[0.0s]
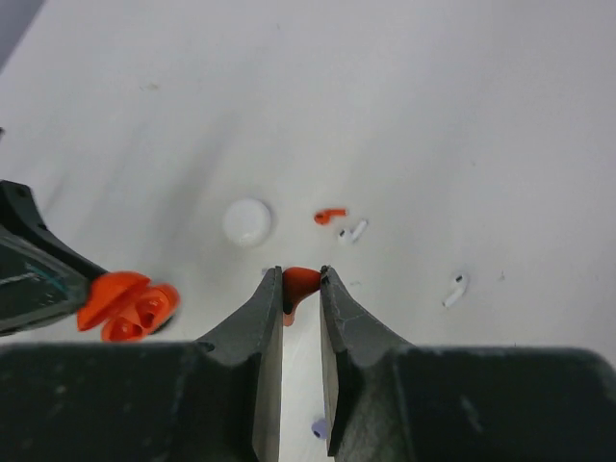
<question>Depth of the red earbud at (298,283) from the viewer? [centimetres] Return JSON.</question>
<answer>{"value_cm": 13.9}</answer>
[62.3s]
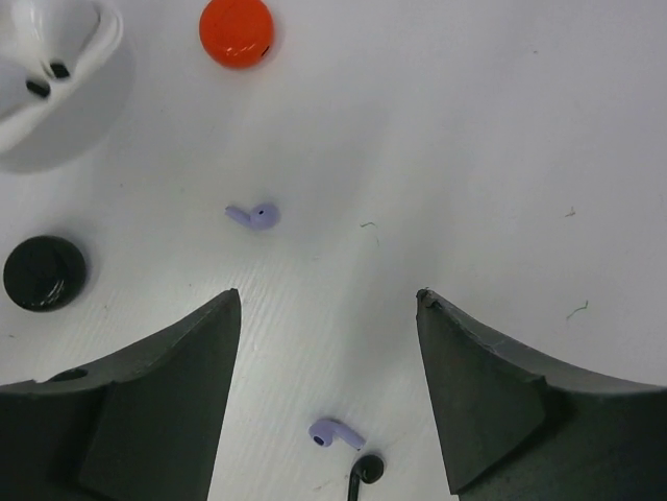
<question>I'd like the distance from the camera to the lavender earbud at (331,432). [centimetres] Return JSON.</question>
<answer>{"value_cm": 23.7}</answer>
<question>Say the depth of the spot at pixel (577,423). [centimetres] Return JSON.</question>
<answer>{"value_cm": 5.3}</answer>
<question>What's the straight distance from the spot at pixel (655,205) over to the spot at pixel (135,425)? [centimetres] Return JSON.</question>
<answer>{"value_cm": 29.6}</answer>
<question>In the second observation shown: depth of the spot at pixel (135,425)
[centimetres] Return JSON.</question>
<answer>{"value_cm": 7.0}</answer>
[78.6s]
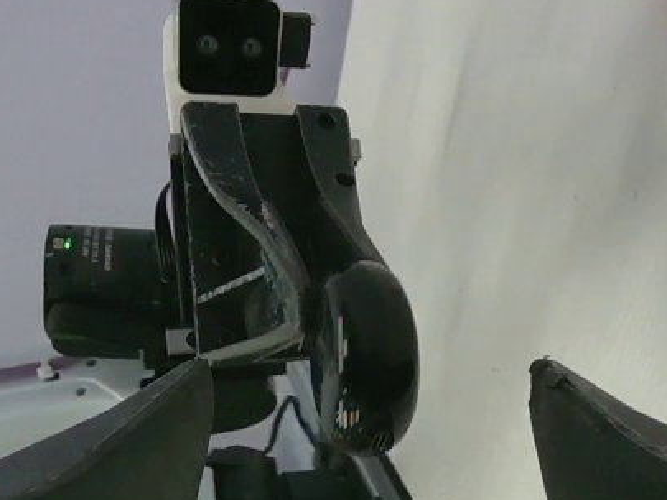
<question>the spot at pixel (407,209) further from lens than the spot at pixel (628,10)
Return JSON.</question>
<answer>{"value": true}</answer>
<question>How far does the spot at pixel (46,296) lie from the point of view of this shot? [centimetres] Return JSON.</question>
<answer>{"value_cm": 30.0}</answer>
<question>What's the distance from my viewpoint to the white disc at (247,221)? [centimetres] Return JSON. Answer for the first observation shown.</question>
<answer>{"value_cm": 36.5}</answer>
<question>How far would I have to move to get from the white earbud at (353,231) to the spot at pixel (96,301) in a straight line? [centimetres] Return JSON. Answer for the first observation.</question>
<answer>{"value_cm": 22.2}</answer>
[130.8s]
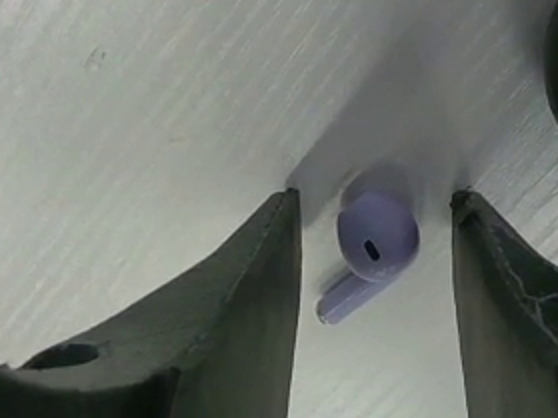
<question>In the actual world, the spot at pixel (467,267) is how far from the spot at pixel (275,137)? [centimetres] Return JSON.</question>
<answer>{"value_cm": 4.6}</answer>
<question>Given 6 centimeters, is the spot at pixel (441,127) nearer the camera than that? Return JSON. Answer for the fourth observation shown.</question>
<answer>{"value": false}</answer>
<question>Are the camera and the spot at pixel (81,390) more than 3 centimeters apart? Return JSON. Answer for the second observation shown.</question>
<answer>{"value": true}</answer>
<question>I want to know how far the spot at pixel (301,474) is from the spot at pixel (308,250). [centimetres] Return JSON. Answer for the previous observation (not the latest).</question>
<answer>{"value_cm": 43.0}</answer>
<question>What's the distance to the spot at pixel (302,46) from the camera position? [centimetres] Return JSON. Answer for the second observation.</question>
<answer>{"value_cm": 27.3}</answer>
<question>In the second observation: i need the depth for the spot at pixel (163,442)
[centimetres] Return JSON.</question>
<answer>{"value_cm": 8.1}</answer>
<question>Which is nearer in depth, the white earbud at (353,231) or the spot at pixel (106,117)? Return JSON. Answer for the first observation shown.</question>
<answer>{"value": "white earbud at (353,231)"}</answer>
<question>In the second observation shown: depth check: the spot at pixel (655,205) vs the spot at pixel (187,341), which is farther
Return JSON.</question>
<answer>{"value": "spot at pixel (655,205)"}</answer>
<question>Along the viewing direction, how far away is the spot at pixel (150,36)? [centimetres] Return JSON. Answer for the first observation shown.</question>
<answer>{"value_cm": 48.2}</answer>
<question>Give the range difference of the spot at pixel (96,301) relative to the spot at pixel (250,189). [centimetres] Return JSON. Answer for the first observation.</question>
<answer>{"value_cm": -19.6}</answer>
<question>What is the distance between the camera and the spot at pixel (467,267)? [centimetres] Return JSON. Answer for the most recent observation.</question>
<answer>{"value_cm": 11.9}</answer>
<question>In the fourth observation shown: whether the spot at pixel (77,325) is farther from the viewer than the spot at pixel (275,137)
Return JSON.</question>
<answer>{"value": true}</answer>
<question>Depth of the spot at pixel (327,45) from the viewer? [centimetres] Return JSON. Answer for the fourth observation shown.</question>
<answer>{"value_cm": 13.4}</answer>
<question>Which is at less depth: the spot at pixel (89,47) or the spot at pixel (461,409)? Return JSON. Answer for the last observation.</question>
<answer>{"value": "spot at pixel (89,47)"}</answer>
